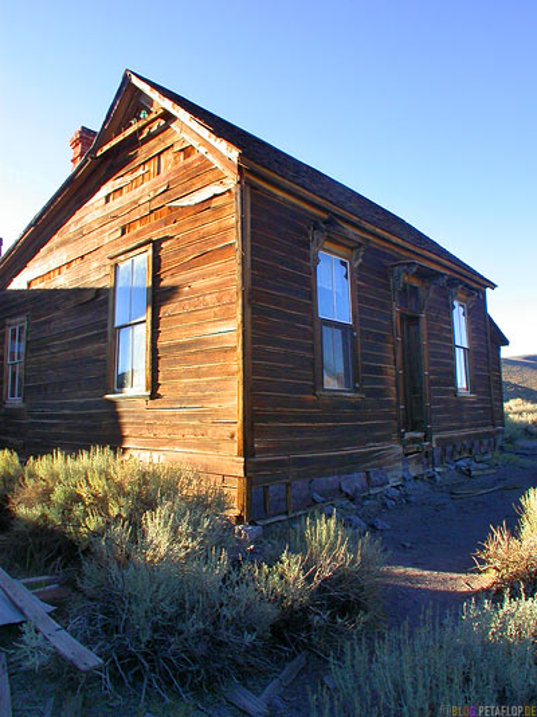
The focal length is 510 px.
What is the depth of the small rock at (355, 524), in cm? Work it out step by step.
Edges: (345, 516), (367, 531)
Real size ≈ 35.6 cm
Size in the image = √((367 − 345)² + (531 − 516)²) = 27 px
Distance from the camera = focal length × real size / size in the image = 510 × 35.6 / 27 = 672.4 cm
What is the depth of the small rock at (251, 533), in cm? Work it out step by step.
Edges: (235, 533), (262, 533)
Real size ≈ 30.5 cm
Size in the image = 262 − 235 = 27 px
Distance from the camera = focal length × real size / size in the image = 510 × 30.5 / 27 = 576.1 cm
